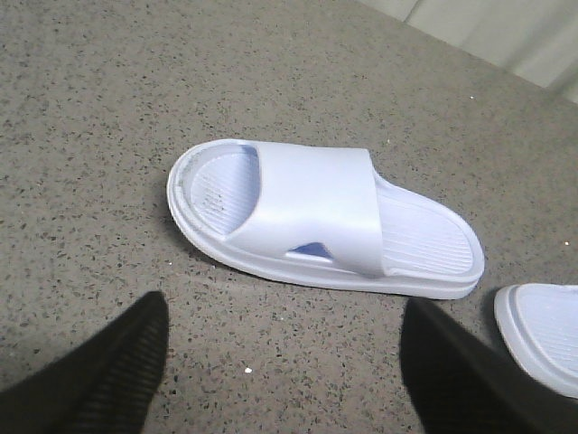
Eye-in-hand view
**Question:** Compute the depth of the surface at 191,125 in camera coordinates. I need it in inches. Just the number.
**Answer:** 12.7

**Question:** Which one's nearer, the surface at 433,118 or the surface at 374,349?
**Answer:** surface at 374,349

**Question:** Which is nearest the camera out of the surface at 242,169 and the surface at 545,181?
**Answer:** surface at 242,169

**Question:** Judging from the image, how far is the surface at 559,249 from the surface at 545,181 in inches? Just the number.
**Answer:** 3.9

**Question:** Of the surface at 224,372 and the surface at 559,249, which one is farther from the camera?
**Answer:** surface at 559,249

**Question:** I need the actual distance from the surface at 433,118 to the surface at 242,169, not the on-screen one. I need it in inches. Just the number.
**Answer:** 10.5

